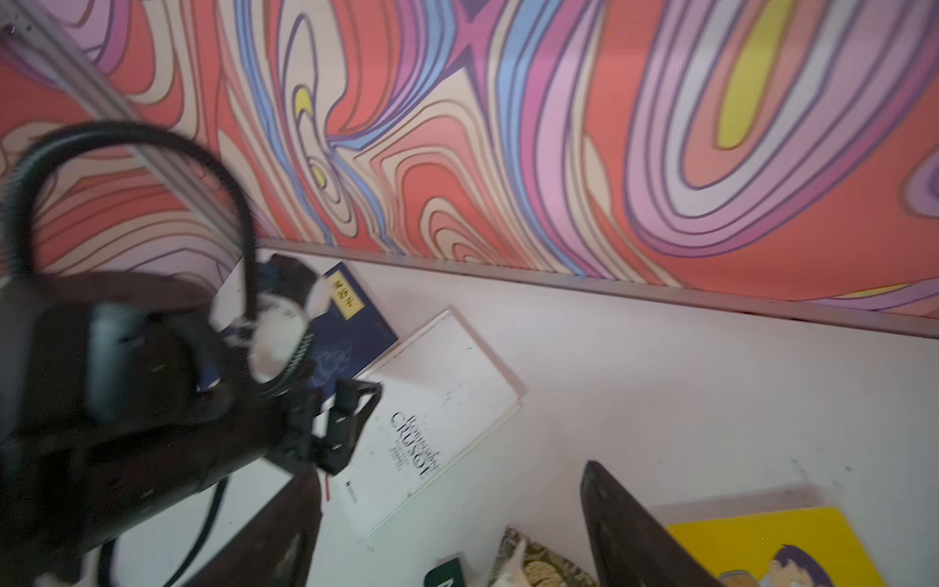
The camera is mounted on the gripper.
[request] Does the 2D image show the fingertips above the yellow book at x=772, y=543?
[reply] Yes.
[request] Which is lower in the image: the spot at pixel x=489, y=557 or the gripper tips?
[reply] The spot at pixel x=489, y=557.
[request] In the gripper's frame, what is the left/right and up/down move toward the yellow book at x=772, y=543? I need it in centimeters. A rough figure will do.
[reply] 27cm right, then 22cm down.
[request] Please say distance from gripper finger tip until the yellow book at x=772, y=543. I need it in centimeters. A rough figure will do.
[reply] 36cm.
